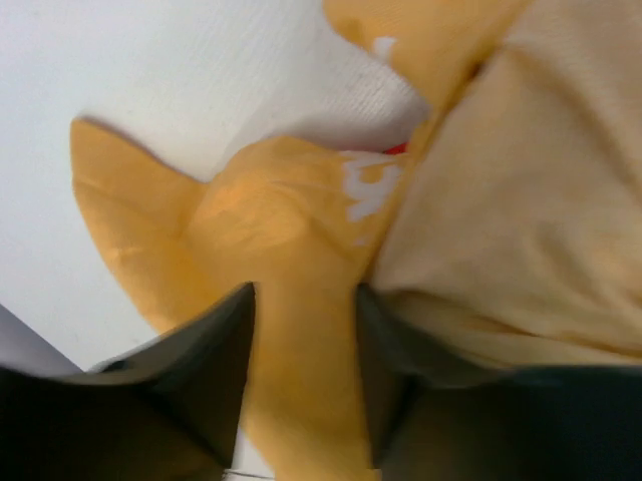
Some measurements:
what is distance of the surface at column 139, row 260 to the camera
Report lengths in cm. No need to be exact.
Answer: Close to 24 cm.
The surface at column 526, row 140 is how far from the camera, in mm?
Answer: The depth is 120 mm.
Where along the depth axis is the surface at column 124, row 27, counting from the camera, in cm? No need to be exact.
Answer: 25 cm.
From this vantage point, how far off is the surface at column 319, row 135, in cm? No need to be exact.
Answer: About 24 cm from the camera.
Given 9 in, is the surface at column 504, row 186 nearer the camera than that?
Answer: yes
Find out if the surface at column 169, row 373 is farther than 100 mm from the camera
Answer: no
